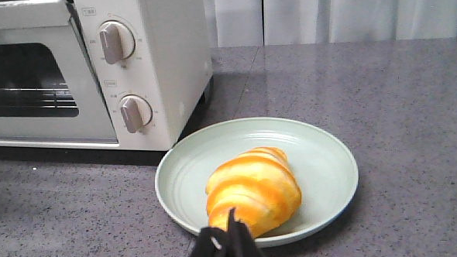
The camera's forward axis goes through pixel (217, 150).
Input: Give me the position of the bread, taking the gripper's closed fingertip point as the reference, in cm along the camera axes (x right, y down, z forward).
Output: (2.7, -0.6, 18.6)
